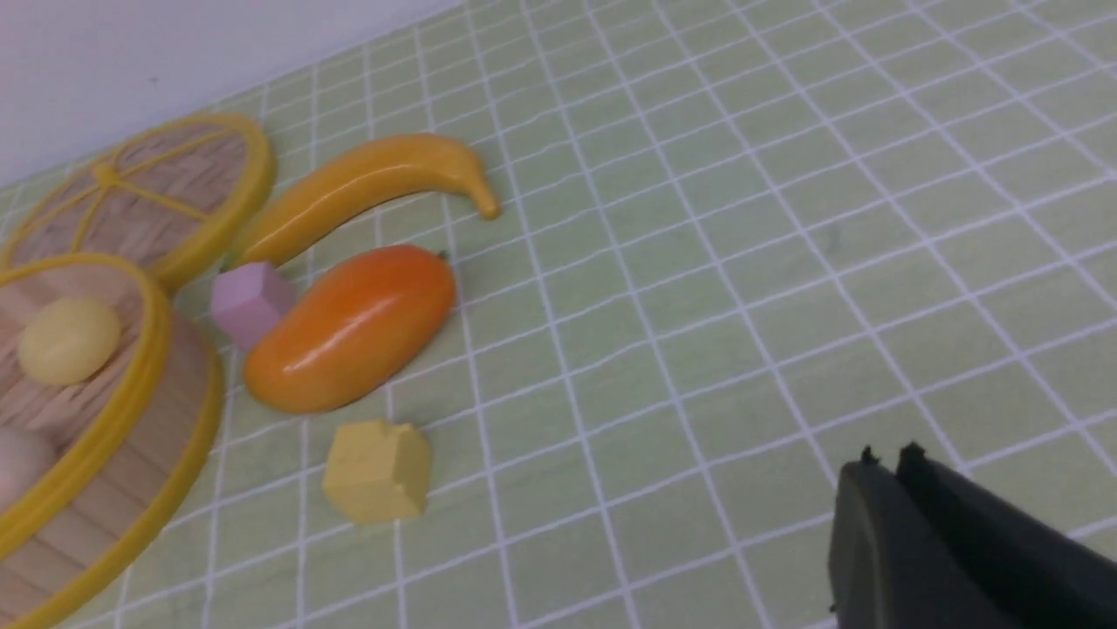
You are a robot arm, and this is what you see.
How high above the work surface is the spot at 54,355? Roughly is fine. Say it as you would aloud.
Five centimetres
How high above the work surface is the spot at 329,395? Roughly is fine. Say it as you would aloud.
Two centimetres
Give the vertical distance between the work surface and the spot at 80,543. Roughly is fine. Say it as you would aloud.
Three centimetres
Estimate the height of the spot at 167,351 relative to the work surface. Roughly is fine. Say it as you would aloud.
Five centimetres
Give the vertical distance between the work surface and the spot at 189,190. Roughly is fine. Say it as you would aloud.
Two centimetres
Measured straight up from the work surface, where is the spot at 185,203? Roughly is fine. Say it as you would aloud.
Two centimetres
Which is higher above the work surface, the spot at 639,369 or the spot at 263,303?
The spot at 263,303
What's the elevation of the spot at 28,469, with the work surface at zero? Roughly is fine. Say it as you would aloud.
Five centimetres
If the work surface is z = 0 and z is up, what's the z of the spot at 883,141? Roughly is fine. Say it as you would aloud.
Zero centimetres
